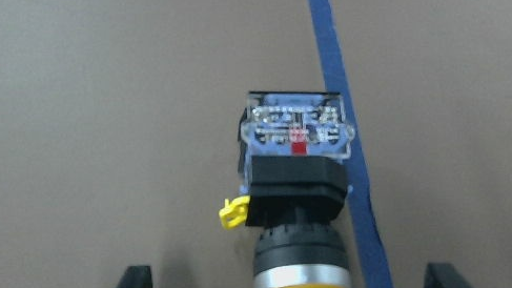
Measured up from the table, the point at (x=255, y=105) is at 28 mm.
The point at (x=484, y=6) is 0 mm above the table.
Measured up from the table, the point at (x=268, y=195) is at 30 mm.
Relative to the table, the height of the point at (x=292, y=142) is 30 mm.
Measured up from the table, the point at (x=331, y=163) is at 30 mm.
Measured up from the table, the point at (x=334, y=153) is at 30 mm.
